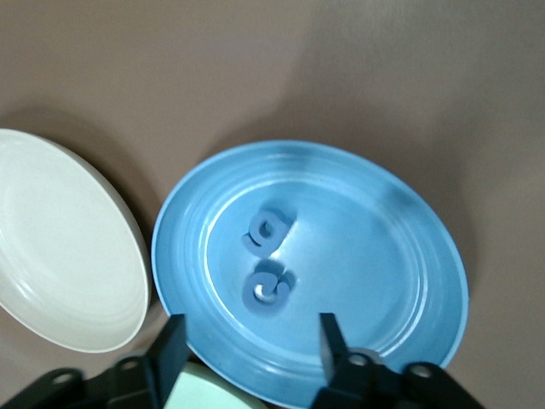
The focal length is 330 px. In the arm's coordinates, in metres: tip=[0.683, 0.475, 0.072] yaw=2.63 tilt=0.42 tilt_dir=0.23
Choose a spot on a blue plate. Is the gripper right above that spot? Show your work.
Blue plate: at (278, 233)
Where the gripper would land: (289, 256)
Gap right in the image ≈ -0.005 m
Gap up in the image ≈ 0.021 m
Image right, in the arm's axes = (cos(yaw), sin(yaw)) = (cos(2.63), sin(2.63)) = (-0.872, 0.490)
Image up, in the arm's axes = (-sin(yaw), cos(yaw)) = (-0.490, -0.872)
Move = gap right · image right + gap up · image up = -0.005 · (-0.872, 0.490) + 0.021 · (-0.490, -0.872) = (-0.006, -0.021) m
Target = tip + move = (0.683, 0.475) + (-0.006, -0.021) = (0.677, 0.454) m
Length of the move = √((-0.006)² + (-0.021)²) = 0.022 m
Lined up (within 0.02 m)? 0.022 ≥ 0.02, so no
